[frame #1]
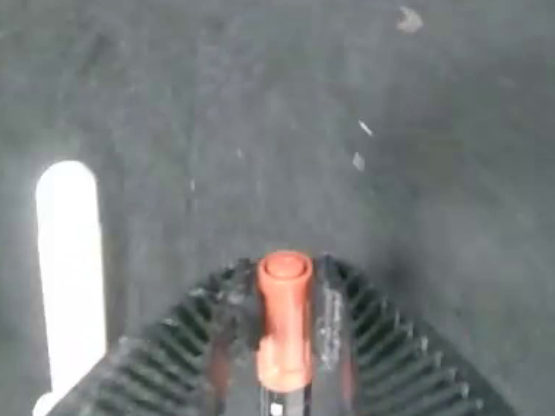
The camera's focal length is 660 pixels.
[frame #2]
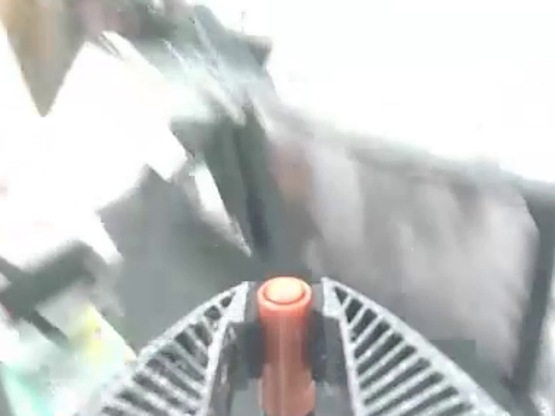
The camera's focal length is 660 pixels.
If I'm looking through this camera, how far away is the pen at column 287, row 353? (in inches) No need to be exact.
5 inches
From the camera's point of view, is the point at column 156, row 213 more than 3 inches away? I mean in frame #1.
yes
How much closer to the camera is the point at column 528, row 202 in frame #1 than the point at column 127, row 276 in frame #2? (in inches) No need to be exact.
19 inches
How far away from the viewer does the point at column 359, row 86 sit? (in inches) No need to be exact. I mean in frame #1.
5 inches
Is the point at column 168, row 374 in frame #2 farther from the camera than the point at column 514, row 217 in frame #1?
no
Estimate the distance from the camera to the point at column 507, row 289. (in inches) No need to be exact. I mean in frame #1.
6 inches
